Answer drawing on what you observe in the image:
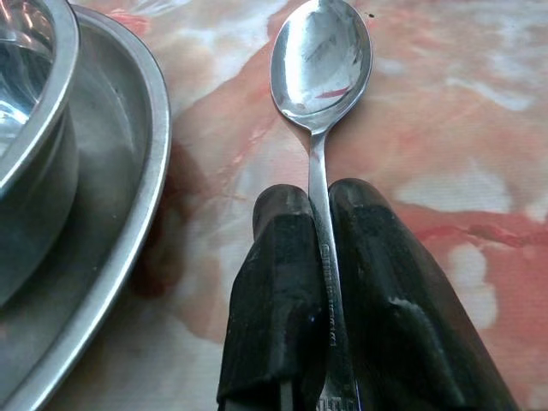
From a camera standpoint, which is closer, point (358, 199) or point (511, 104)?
point (358, 199)

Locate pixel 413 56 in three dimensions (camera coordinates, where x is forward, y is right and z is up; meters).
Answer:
(0.138, 0.057, 0.059)

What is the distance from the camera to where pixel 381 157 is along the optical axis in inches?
4.43

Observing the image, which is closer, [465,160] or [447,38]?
[465,160]

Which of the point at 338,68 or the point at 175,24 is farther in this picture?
the point at 175,24

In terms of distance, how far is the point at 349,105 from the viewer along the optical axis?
110 millimetres

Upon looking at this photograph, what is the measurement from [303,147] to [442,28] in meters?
0.085

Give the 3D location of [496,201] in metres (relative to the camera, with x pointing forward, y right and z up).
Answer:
(0.101, 0.066, 0.000)

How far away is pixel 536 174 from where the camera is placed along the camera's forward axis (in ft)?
0.338

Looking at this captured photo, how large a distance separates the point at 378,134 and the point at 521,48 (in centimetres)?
7.0

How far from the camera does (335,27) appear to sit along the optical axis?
0.375 feet

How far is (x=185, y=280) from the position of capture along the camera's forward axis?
10.0cm

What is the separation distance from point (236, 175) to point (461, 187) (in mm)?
73

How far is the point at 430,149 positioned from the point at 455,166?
1.0 cm

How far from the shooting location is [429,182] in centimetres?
10.8

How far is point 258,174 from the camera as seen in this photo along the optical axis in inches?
4.36

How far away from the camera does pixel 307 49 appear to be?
0.119 meters

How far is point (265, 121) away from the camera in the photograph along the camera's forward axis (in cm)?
12.4

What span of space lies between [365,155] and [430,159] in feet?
0.071

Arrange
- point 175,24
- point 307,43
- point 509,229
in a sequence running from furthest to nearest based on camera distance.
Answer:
point 175,24 > point 307,43 > point 509,229

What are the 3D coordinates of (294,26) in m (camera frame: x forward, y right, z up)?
(0.124, 0.008, 0.064)

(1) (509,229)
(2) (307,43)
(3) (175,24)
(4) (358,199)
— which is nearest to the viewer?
(4) (358,199)

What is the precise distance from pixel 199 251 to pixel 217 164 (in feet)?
0.111
